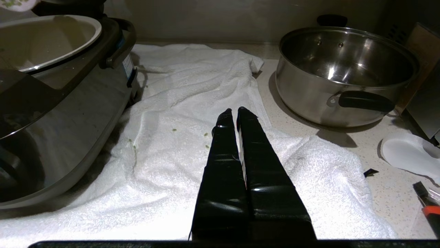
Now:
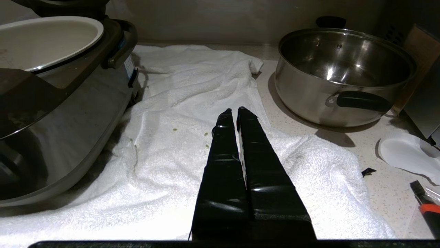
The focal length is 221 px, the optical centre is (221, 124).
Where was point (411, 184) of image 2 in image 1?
[414, 185]
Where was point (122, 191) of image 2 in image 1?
[121, 193]
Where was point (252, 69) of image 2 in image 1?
[252, 68]
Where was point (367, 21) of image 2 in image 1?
[369, 19]
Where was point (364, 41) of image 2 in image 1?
[366, 40]
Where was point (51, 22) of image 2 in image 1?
[48, 21]
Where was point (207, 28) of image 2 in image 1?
[207, 26]
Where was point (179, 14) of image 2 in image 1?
[179, 13]
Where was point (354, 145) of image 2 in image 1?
[355, 145]
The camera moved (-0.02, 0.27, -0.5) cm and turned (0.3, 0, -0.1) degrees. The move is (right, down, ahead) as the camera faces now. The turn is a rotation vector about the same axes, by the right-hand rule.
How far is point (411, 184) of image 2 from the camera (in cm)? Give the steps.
In image 1: (414, 185)
Lens distortion: small
With the camera's turn undone = (414, 185) rotated by (-0.3, 0, 0.1) degrees = (414, 187)
Parallax in x = 414 - 411 = 3 px, too small to triangulate
Estimated depth ≈ 32.7 cm
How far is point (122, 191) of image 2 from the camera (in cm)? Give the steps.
In image 1: (121, 193)
Lens distortion: small
With the camera's turn undone = (121, 193) rotated by (-0.3, 0, 0.1) degrees = (121, 194)
Parallax in y = 194 - 191 = 3 px, too small to triangulate
Estimated depth ≈ 32.2 cm
